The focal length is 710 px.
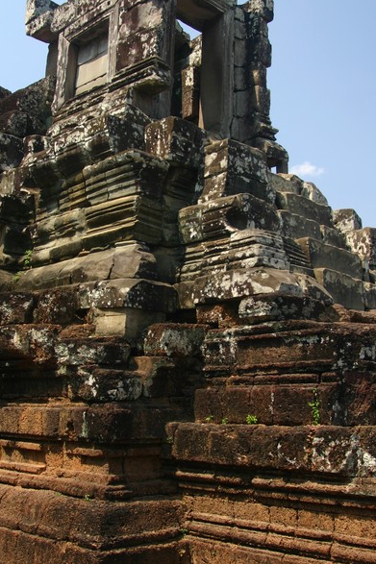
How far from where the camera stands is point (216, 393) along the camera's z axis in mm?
5829

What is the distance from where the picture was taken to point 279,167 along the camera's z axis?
10.0 m

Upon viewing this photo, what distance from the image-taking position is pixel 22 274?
8.23m

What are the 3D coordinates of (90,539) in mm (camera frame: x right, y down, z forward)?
(-707, 1874, 5171)

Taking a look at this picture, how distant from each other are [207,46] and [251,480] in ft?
21.5

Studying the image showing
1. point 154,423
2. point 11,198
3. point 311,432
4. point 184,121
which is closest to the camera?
point 311,432

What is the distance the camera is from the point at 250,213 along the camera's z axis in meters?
6.63

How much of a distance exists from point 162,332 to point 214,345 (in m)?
0.46

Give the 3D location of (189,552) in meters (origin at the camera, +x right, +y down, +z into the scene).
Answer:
(0.01, 2.12, 5.60)

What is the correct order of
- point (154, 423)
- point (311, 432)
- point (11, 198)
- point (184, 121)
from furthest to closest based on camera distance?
point (11, 198), point (184, 121), point (154, 423), point (311, 432)

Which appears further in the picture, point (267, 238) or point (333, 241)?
point (333, 241)

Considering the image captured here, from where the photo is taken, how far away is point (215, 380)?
19.6ft

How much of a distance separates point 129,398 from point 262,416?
1125mm

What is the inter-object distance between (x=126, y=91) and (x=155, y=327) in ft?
10.5

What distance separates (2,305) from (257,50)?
539 cm

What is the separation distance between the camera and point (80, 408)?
5.81m

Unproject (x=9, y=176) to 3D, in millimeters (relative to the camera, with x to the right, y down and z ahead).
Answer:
(-2298, -1359, 9020)

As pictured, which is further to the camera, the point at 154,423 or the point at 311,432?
the point at 154,423

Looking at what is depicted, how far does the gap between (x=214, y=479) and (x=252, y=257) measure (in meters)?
1.88

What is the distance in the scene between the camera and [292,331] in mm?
5476

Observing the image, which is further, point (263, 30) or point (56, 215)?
point (263, 30)

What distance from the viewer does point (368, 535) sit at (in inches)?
182

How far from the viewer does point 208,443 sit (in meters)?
5.62
